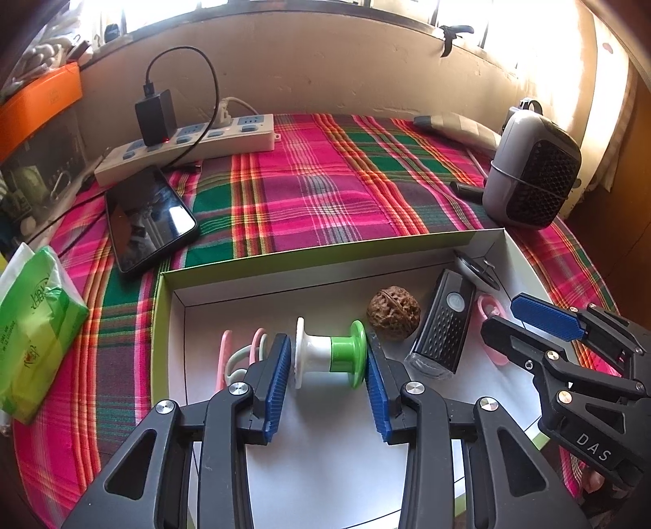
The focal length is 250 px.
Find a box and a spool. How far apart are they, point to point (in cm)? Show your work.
Box: at (326, 471), depth ≈ 9.5 cm
Spool: at (317, 353), depth ≈ 10.2 cm
Gap in the image plane ≈ 6.3 cm
Depth gap = 10.2 − 9.5 = 0.7 cm
Distance = √(gap in the image plane² + depth gap²) = √(6.3² + 0.7²) = 6.3 cm
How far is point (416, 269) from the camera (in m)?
0.17
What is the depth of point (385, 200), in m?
0.22
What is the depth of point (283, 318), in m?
0.14
